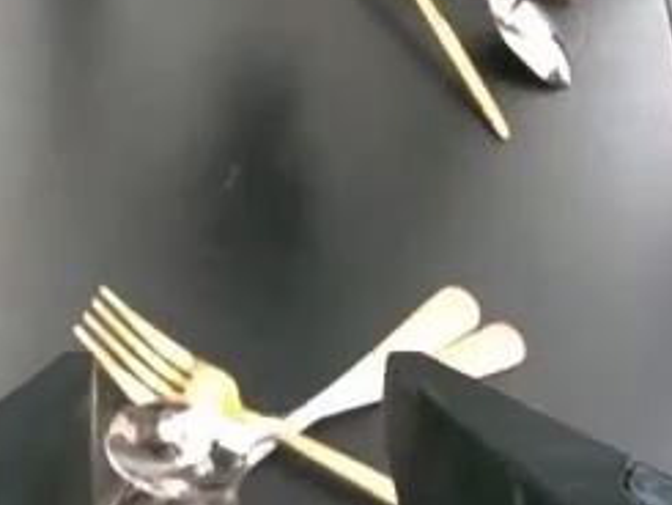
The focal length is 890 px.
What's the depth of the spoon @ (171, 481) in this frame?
25.1 cm
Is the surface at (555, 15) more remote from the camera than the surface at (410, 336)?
Yes
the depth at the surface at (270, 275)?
33.6 cm
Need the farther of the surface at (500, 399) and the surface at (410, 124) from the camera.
The surface at (410, 124)
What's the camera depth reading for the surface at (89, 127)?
34.6 cm
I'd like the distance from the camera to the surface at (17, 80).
34.8 cm
